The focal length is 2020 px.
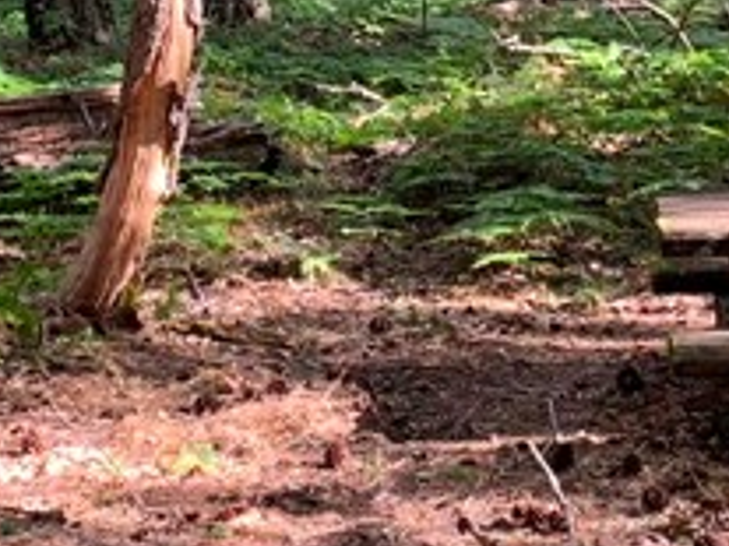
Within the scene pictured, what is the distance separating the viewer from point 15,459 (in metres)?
6.31

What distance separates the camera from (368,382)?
7164mm

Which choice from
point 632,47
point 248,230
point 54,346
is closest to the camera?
point 54,346

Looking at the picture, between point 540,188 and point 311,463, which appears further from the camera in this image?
point 540,188

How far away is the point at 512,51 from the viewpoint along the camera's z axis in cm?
1299

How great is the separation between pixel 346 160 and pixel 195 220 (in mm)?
1773

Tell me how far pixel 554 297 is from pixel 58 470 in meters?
2.75

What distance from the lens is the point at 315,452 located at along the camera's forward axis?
6.38m

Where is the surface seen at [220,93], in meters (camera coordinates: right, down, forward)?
(-0.84, -1.04, 11.69)

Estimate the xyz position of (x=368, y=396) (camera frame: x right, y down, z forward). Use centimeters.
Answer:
(1, 42, 699)

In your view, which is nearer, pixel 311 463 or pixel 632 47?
pixel 311 463

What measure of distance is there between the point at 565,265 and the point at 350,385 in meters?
1.88

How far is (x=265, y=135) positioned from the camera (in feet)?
33.6

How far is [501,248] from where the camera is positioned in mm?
8889

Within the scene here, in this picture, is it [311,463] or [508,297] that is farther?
[508,297]

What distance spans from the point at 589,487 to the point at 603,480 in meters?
0.07

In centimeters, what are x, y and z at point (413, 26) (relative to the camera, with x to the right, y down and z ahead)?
(35, -175, 1427)

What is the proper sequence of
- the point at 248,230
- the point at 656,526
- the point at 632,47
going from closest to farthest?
the point at 656,526 → the point at 248,230 → the point at 632,47

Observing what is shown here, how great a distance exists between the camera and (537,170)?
994 cm

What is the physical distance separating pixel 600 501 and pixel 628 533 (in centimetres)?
29

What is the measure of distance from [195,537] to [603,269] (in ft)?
11.4

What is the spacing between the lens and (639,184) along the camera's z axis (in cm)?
961

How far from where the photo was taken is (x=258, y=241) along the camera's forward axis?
901cm
